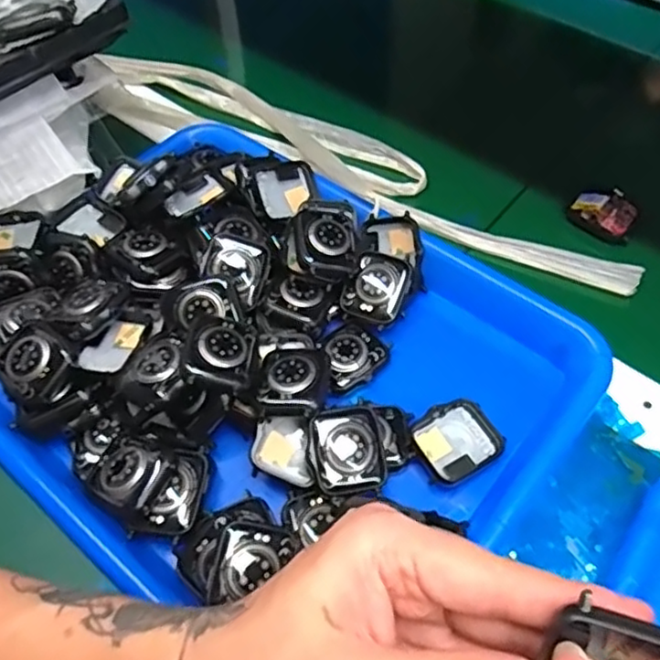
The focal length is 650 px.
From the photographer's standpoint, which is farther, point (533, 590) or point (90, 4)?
point (90, 4)

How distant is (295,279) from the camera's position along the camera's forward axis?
37.3cm

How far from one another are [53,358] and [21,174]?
121 mm

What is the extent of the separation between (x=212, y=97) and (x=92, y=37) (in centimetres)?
14.9

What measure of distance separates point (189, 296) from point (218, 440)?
79mm

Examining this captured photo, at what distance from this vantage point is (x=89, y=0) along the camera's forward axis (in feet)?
1.20

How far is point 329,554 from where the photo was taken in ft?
0.68

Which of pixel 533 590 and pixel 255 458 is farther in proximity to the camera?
pixel 255 458

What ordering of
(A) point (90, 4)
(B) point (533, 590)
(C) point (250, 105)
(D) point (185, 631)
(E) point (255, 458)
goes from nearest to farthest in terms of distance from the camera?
(B) point (533, 590), (D) point (185, 631), (E) point (255, 458), (A) point (90, 4), (C) point (250, 105)

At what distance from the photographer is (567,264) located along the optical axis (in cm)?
40.5

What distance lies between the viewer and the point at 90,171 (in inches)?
16.08

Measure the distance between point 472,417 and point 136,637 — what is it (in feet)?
0.64

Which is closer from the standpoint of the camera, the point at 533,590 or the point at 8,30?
the point at 533,590

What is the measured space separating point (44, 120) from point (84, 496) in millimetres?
217

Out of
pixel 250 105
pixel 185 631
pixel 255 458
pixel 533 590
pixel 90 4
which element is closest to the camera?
pixel 533 590

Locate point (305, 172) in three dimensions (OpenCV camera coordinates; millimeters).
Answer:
(-16, -102, 417)

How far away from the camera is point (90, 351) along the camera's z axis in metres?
0.36

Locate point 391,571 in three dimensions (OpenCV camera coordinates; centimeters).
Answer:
(1.9, 7.5, 20.2)

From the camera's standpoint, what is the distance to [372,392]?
0.36 metres

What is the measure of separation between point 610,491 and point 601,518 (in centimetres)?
1.8

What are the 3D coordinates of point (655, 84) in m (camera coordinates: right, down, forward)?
(0.543, -0.409, 1.046)

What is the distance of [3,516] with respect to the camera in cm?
36.9

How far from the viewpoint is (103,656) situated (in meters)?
0.23
